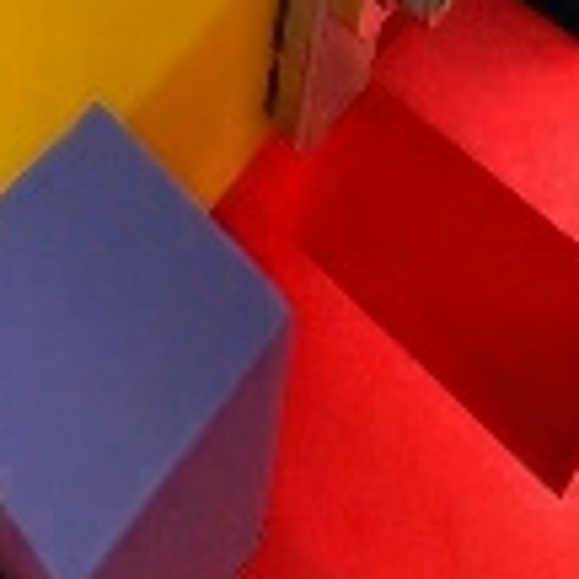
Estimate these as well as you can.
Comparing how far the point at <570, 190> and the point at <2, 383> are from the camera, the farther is the point at <570, 190>.
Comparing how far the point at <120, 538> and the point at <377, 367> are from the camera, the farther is the point at <377, 367>.
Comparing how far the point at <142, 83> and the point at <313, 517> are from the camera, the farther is the point at <313, 517>.
